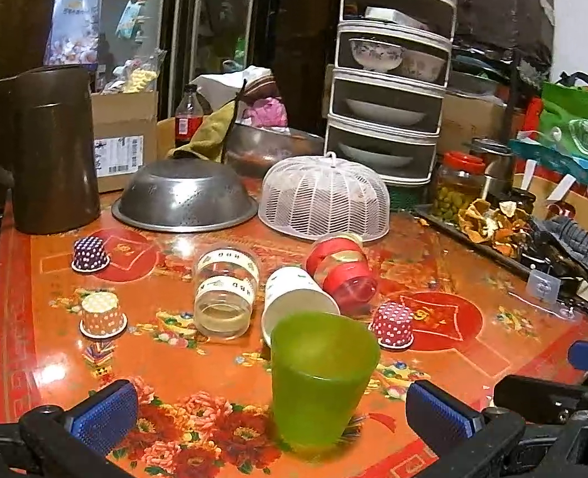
Estimate how far the green plastic cup at x=322, y=384 lies from the brown jug at x=49, y=147 in the physical scene. Use cm. Just the number. Answer: 53.9
Range to the white paper cup at x=297, y=298? Use cm. Just the number. Answer: 36.1
Work out whether the green plastic cup at x=322, y=384 or the red-banded jar at x=341, y=267 is the more distant one. Answer: red-banded jar
distance the red-banded jar at x=341, y=267 and the steel colander at x=185, y=195
Use cm. Just the number. Answer: 31.7
In three-dimensional space, how far apart are the white paper cup at x=297, y=298 and the red flowered table at x=49, y=328? Use cm. Just the number. Answer: 25.7
Which is closer: the spot at pixel x=562, y=348, the brown jug at x=49, y=147? Answer: spot at pixel x=562, y=348
What's the distance to the red flowered table at x=49, y=328 from the camera position? Use cm. Just the number. Answer: 36.7
